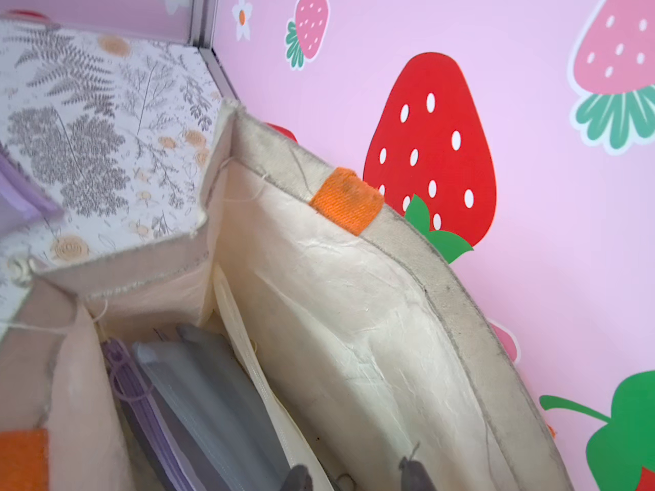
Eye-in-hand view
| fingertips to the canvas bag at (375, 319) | 19 cm |
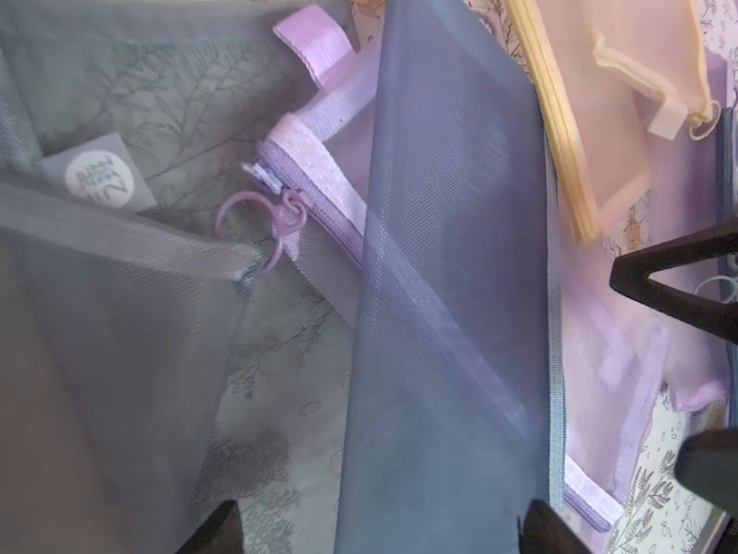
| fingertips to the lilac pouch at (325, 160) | 9 cm |
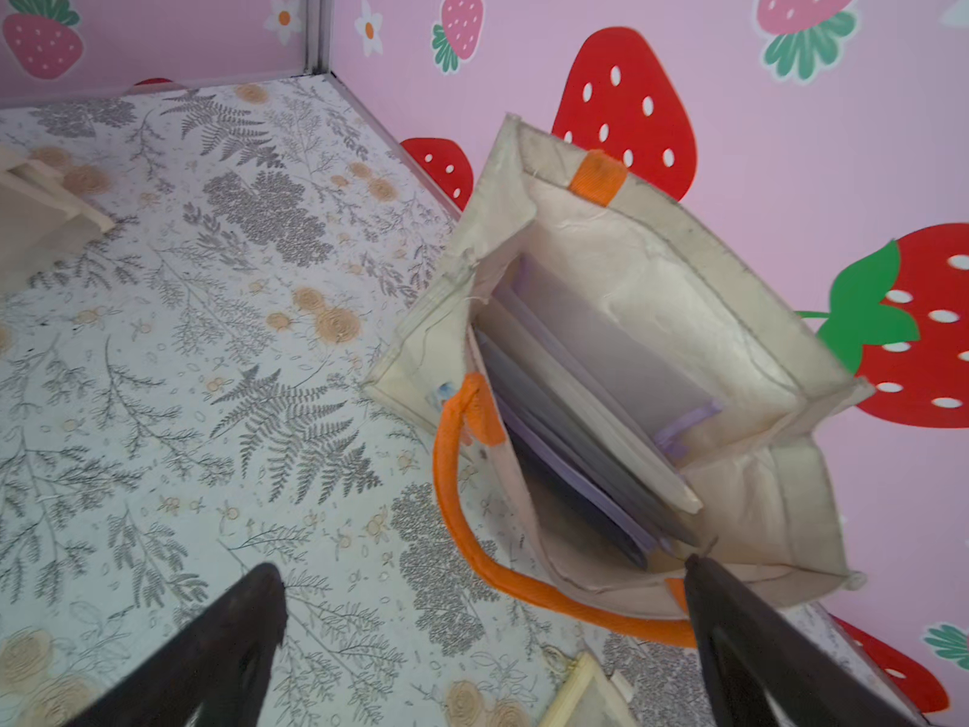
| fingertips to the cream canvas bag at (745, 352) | 31 cm |
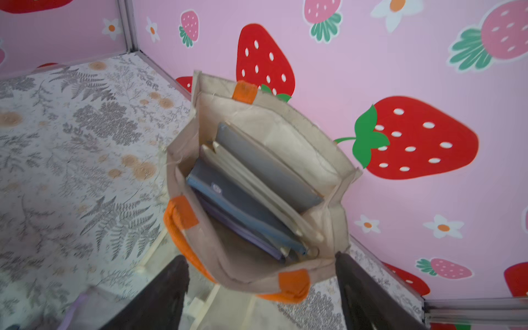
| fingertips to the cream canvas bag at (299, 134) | 28 cm |
